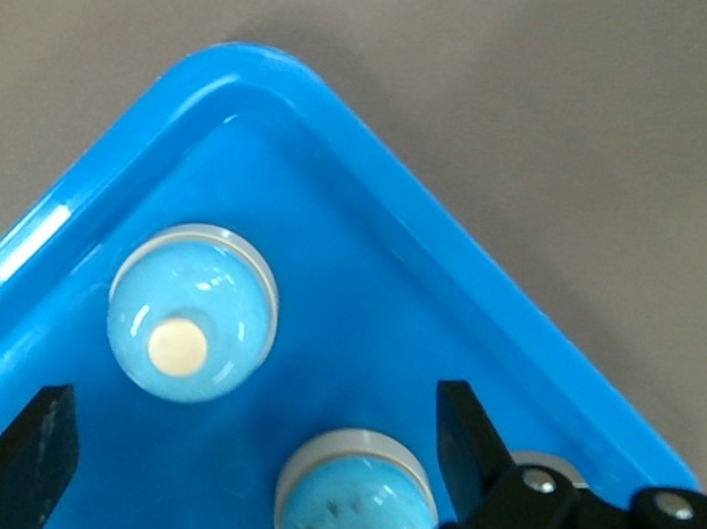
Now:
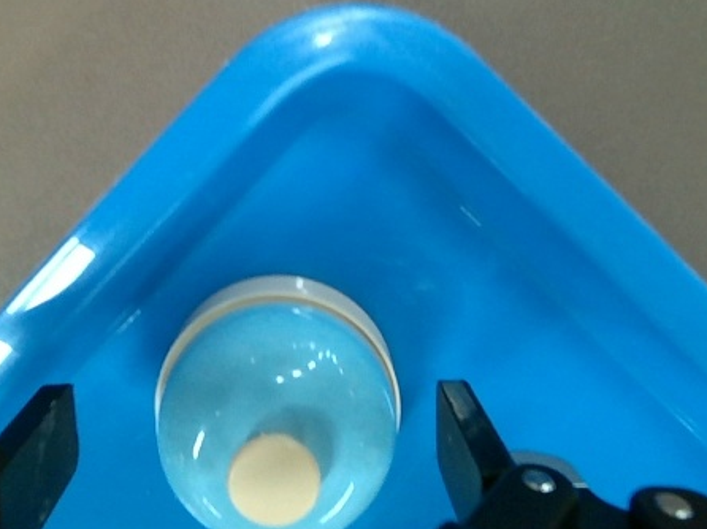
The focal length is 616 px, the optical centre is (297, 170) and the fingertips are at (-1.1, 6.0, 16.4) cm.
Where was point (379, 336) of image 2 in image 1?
[270, 271]
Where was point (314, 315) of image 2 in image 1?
[219, 250]
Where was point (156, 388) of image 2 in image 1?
[109, 289]
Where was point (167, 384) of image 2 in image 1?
[117, 287]
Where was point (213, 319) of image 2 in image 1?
[151, 248]
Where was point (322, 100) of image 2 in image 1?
[229, 104]
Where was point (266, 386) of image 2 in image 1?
[183, 292]
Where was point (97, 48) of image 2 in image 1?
[78, 59]
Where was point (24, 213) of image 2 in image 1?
[24, 172]
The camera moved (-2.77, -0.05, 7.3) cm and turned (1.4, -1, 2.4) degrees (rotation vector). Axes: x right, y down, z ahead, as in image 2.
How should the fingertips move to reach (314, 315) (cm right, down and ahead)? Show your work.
In image 1: (219, 250)
Lens distortion: small
Corrected for the turn = (219, 250) rotated by (-1.4, 1, -2.4) degrees = (233, 268)
Disparity in x = 233 - 314 = -81 px
Pixels from centre = 233 - 297 = -64 px
Depth = (focal length · move right - pixels from centre · move ahead) / disparity = (616 · (-2.77) - (-64) · 7.3) / (-81) = (-1706.32 - (-467.2)) / (-81) = -1239.12 / (-81) = 15.3 cm
Right of the camera = (x - centre x) · depth / focal length = (314 - 297) · 15.3 / 616 = 0.4 cm
Down from the camera = (y - centre y) · depth / focal length = (315 - 170) · 15.3 / 616 = 3.6 cm
From the fingertips = (right, down, depth) - fingertips = (0.4, 3.6, 15.3) - (-1.1, 6.0, 16.4) = (1.5, -2.4, -1.1) cm
If I closed now, would that point be between the fingertips? no
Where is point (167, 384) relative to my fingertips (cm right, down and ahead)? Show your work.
In image 1: (117, 287)
Lens distortion: small
Corrected for the turn = (117, 287) rotated by (-1.4, 1, -2.4) degrees = (133, 309)
Disparity in y = 309 - 384 = -75 px
Pixels from centre = 309 - 170 = 139 px
Depth = (focal length · move down - pixels from centre · move ahead) / disparity = (616 · (-0.05) - 139 · 7.3) / (-75) = (-30.8 - 1014.7) / (-75) = -1045.5 / (-75) = 13.9 cm
Right of the camera = (x - centre x) · depth / focal length = (167 - 297) · 13.9 / 616 = -2.9 cm
Down from the camera = (y - centre y) · depth / focal length = (384 - 170) · 13.9 / 616 = 4.8 cm
From the fingertips = (right, down, depth) - fingertips = (-2.9, 4.8, 13.9) - (-1.1, 6.0, 16.4) = (-1.8, -1.2, -2.5) cm
If I closed now, would that point be between the fingertips? maybe
